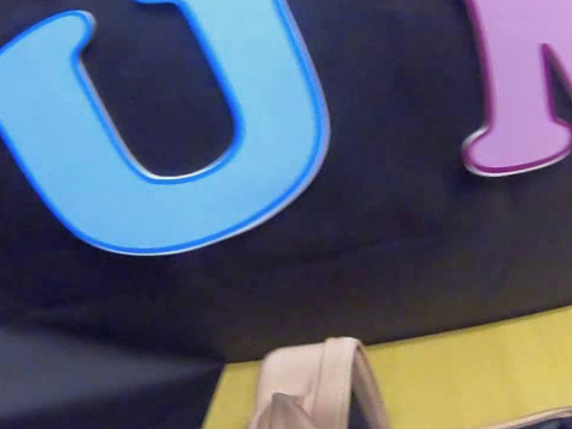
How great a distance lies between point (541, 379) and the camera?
393 millimetres

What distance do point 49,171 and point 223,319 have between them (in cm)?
32.2

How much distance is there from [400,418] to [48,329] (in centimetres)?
56.8

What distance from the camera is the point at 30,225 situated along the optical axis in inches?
15.78

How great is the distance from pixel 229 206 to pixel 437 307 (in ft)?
1.068

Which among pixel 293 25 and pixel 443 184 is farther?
pixel 443 184

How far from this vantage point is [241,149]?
0.339 m

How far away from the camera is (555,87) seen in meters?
0.292

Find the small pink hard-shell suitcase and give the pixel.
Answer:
[328,391]

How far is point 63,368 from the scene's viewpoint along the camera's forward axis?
1.711 feet

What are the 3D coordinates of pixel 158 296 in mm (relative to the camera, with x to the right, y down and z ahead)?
(-174, 119, 482)

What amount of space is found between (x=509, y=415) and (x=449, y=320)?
0.183 m

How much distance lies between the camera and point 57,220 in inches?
15.53

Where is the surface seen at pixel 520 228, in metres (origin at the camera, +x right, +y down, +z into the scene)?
(0.272, 0.008, 0.389)

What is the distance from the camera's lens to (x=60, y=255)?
429mm

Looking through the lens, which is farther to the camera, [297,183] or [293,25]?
[297,183]

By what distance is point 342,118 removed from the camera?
1.100 ft

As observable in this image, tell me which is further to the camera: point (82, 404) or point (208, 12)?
point (82, 404)
